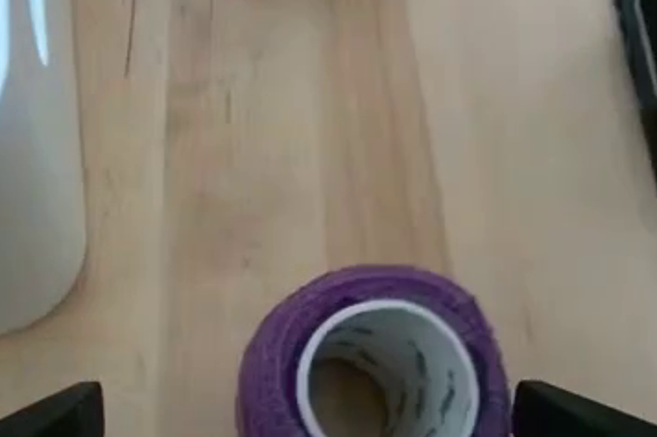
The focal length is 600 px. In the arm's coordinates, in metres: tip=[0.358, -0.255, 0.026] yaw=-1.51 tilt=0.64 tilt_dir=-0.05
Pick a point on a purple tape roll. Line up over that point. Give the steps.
Purple tape roll: pixel (373, 395)
Going straight down, the gripper lands at: (313, 403)
Gap right in the picture ≈ 0.021 m
Gap up in the picture ≈ 0.006 m
Picture right, in the arm's axes = (cos(yaw), sin(yaw)) = (cos(-1.51), sin(-1.51)) = (0.061, -0.998)
Picture up, in the arm's axes = (-sin(yaw), cos(yaw)) = (0.998, 0.061)
Move = gap right × picture right + gap up × picture up = 0.021 × (0.061, -0.998) + 0.006 × (0.998, 0.061) = (0.007, -0.021) m
Target = tip + move = (0.358, -0.255) + (0.007, -0.021) = (0.365, -0.276) m
Distance to move = √(0.007² + (-0.021)²) = 0.022 m
Lined up before the move (within 0.02 m)? 0.022 ≥ 0.02, so no
